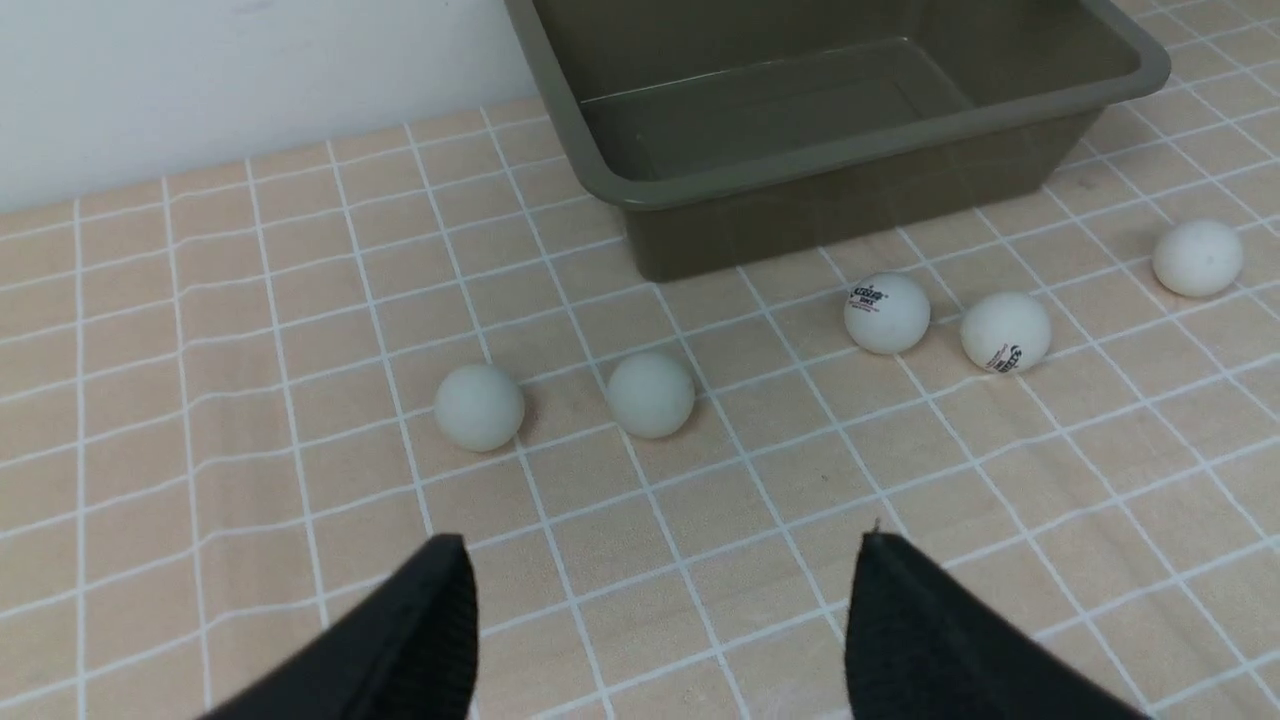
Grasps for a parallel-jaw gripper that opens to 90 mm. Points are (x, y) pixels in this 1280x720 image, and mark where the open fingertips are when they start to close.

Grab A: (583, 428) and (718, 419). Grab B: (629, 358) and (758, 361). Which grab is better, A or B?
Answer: A

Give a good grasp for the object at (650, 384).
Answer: [[585, 409], [714, 410]]

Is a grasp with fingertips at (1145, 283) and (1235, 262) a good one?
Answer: Yes

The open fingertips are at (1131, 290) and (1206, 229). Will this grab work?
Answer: Yes

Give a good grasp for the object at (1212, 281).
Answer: [[1128, 293], [1259, 261]]

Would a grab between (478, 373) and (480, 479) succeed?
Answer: Yes

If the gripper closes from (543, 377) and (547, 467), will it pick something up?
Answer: No

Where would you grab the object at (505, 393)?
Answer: [[427, 424], [538, 407]]

